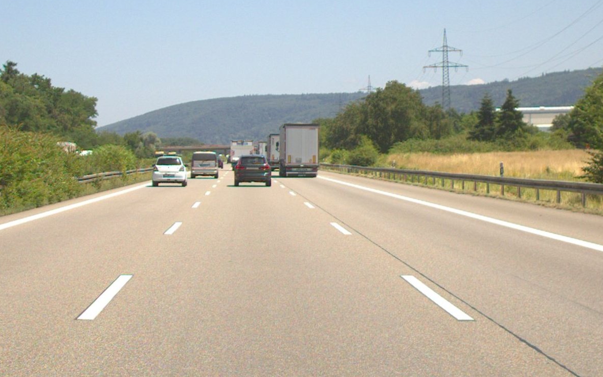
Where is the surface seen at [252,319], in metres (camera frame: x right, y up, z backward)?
(-0.45, -1.21, -16.17)

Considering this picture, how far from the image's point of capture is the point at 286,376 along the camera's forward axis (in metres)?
12.2

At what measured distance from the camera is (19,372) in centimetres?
1220

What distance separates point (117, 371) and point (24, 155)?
118 ft

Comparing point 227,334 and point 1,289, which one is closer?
point 227,334

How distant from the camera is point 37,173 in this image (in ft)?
165

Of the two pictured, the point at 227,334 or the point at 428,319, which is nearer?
the point at 227,334

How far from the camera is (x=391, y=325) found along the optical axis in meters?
15.9

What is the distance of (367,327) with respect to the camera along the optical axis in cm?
1561

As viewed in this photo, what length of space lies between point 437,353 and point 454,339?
0.99 metres

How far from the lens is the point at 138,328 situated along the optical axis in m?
15.4

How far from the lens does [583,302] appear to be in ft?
60.8

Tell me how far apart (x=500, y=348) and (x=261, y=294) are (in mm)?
5514

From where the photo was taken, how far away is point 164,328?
15498mm

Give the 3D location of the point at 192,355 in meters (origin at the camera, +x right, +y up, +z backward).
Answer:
(-0.83, -1.26, -13.37)

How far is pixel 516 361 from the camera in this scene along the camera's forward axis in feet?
43.4

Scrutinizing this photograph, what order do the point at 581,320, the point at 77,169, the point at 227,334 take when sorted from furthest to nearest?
the point at 77,169 > the point at 581,320 > the point at 227,334

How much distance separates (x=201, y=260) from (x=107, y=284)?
4.71 m

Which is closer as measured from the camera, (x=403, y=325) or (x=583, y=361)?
(x=583, y=361)

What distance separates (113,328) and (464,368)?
3.91m

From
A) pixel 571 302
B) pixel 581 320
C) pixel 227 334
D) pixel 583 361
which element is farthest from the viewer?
pixel 571 302

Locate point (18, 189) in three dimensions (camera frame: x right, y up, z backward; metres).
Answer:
(-7.65, -0.03, -47.22)

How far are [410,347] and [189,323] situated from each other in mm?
2742
